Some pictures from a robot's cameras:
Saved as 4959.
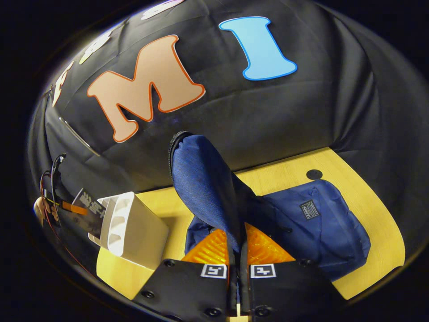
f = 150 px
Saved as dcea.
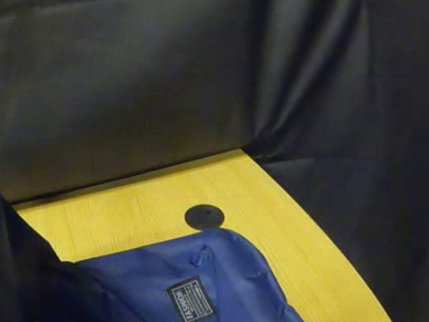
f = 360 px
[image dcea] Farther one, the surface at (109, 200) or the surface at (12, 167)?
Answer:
the surface at (109, 200)
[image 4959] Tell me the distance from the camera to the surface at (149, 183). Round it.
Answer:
about 61cm
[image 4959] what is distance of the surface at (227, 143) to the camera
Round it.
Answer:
about 46cm
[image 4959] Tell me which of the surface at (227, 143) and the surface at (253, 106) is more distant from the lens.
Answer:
the surface at (227, 143)
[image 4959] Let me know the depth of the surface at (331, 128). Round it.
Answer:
about 37cm
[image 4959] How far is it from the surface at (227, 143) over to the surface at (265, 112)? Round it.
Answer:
about 16cm
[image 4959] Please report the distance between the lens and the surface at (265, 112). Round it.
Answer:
about 38cm
